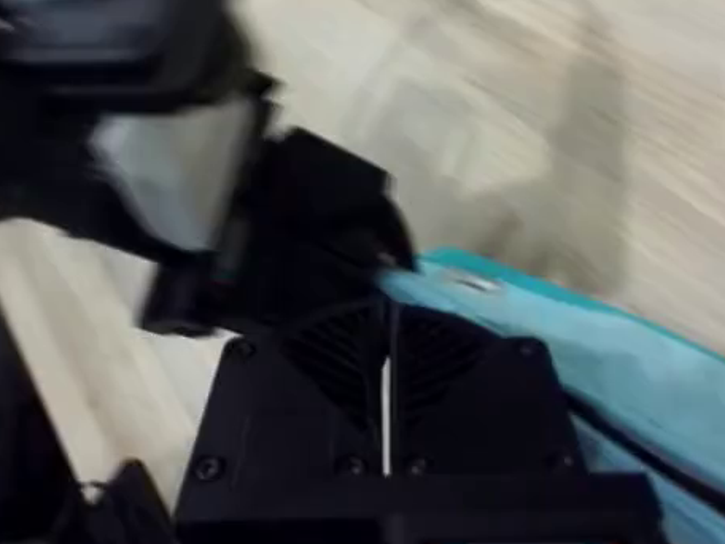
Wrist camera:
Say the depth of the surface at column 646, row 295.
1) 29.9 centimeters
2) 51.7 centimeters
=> 1)
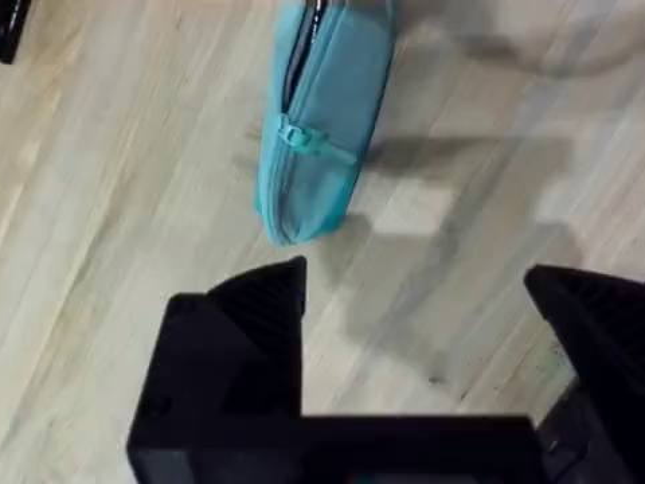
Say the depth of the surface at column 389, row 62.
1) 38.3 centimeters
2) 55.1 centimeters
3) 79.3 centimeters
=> 1)
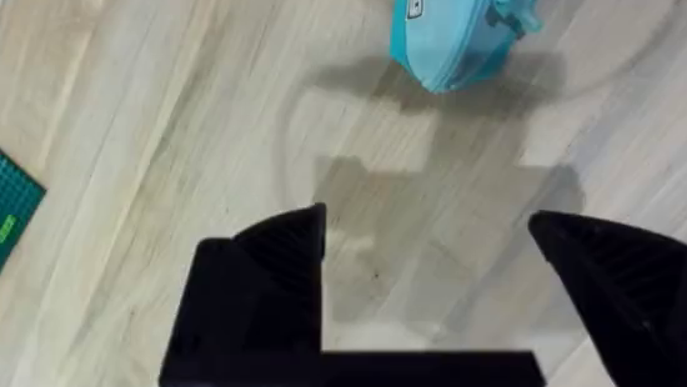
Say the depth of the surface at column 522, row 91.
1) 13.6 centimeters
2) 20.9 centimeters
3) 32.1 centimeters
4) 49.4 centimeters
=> 3)
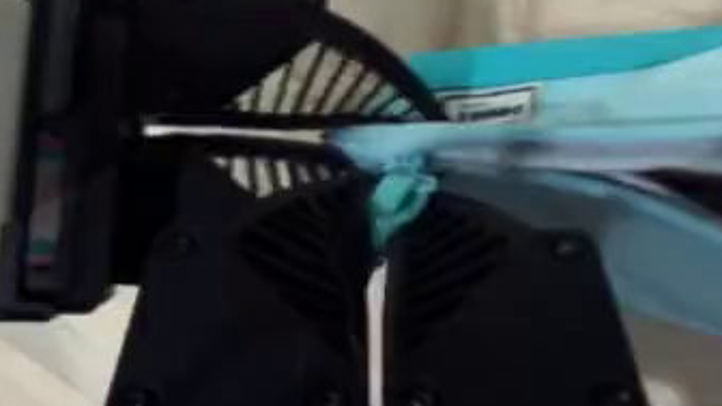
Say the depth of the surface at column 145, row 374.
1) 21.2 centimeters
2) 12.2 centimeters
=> 2)
